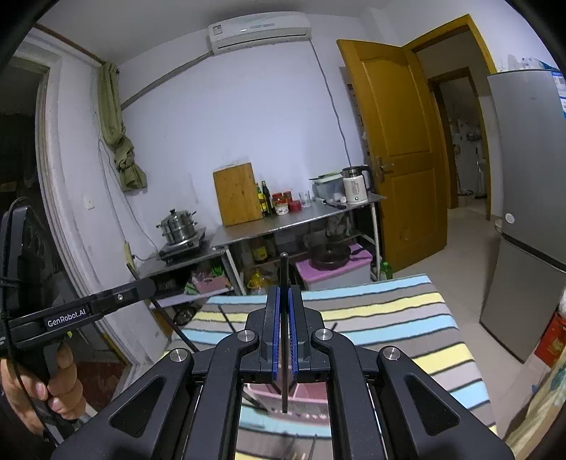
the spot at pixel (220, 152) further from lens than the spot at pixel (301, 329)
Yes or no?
Yes
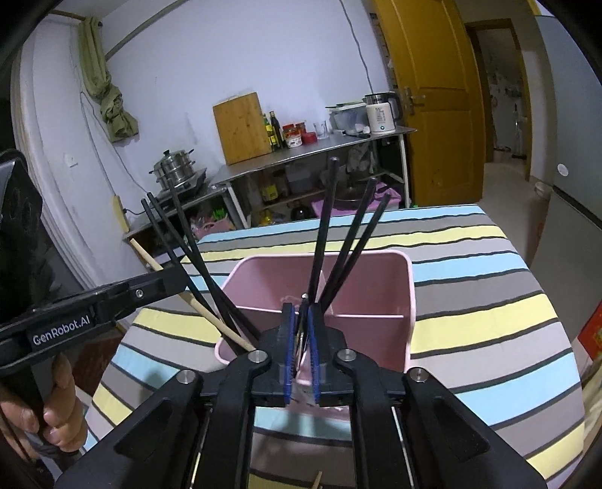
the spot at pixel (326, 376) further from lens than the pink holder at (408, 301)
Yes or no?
No
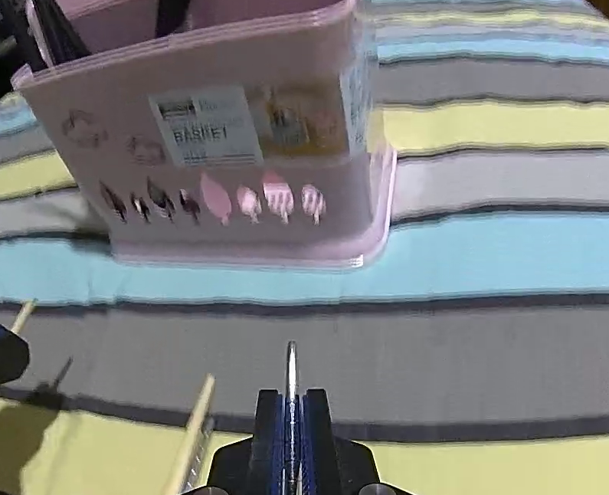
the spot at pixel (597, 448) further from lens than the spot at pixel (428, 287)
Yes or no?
No
